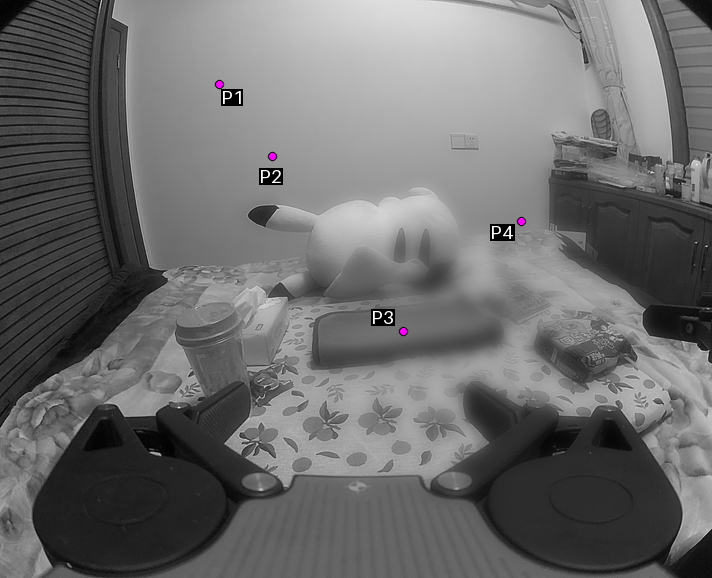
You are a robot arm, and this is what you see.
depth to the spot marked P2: 164 cm.
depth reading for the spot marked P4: 187 cm.
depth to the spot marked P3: 54 cm.
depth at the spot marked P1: 143 cm.
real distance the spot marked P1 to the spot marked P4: 200 cm.
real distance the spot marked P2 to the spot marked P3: 150 cm.
